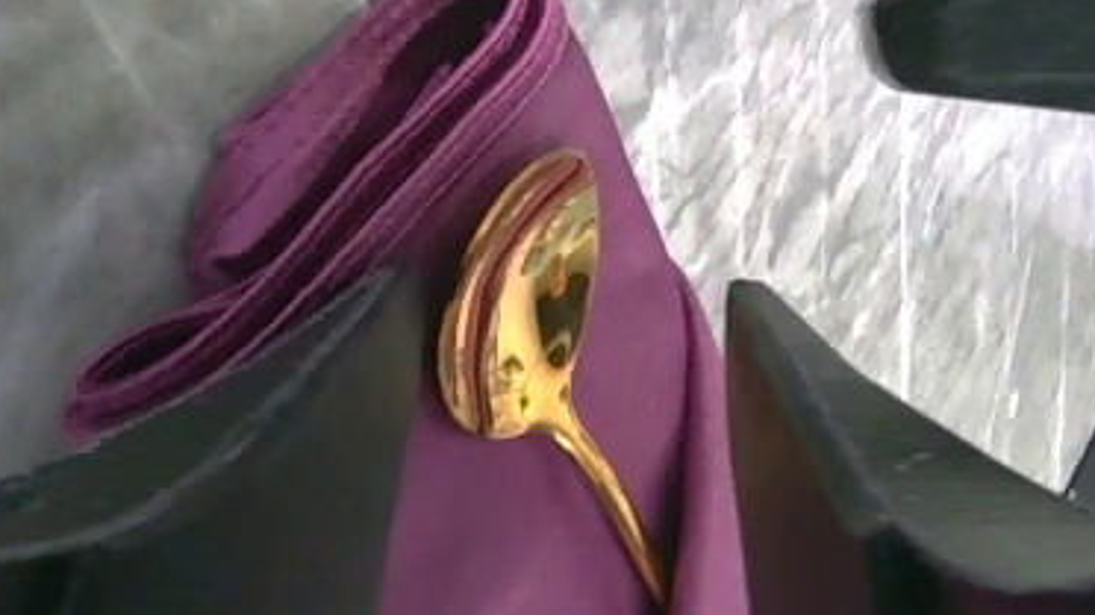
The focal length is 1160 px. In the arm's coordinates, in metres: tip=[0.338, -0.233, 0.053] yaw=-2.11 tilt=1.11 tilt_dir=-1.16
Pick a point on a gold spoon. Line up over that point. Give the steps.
Gold spoon: at (516, 319)
Where the gripper would land: (498, 290)
Offset right in the picture ≈ 0.004 m
Offset up in the picture ≈ -0.005 m
Picture right, in the arm's axes = (cos(yaw), sin(yaw)) = (cos(-2.11), sin(-2.11)) = (-0.513, -0.858)
Picture up, in the arm's axes = (-sin(yaw), cos(yaw)) = (0.858, -0.513)
Move = offset right * picture right + offset up * picture up = 0.004 * (-0.513, -0.858) + (-0.005) * (0.858, -0.513) = (-0.006, -0.001) m
Target = tip + move = (0.338, -0.233) + (-0.006, -0.001) = (0.332, -0.234) m
Length of the move = sqrt((-0.006)^2 + (-0.001)^2) = 0.006 m
Lined up before the move (within 0.02 m)? 0.006 < 0.02, so yes
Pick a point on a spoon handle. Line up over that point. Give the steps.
Spoon handle: at (569, 436)
Where the gripper would land: (498, 290)
Offset right in the picture ≈ 0.030 m
Offset up in the picture ≈ -0.030 m
Picture right, in the arm's axes = (cos(yaw), sin(yaw)) = (cos(-2.11), sin(-2.11)) = (-0.513, -0.858)
Picture up, in the arm's axes = (-sin(yaw), cos(yaw)) = (0.858, -0.513)
Move = offset right * picture right + offset up * picture up = 0.030 * (-0.513, -0.858) + (-0.030) * (0.858, -0.513) = (-0.041, -0.010) m
Target = tip + move = (0.338, -0.233) + (-0.041, -0.010) = (0.297, -0.243) m
Length of the move = sqrt((-0.041)^2 + (-0.010)^2) = 0.042 m
Lined up before the move (within 0.02 m)? 0.042 >= 0.02, so no
